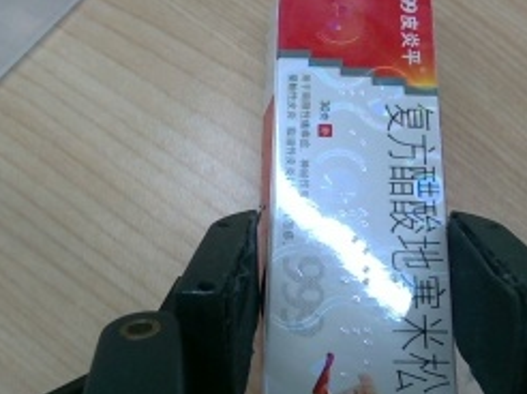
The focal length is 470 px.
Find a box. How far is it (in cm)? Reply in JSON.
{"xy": [360, 392], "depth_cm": 8.4}
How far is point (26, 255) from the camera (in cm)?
12.2
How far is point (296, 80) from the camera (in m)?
0.097
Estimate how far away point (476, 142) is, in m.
0.136
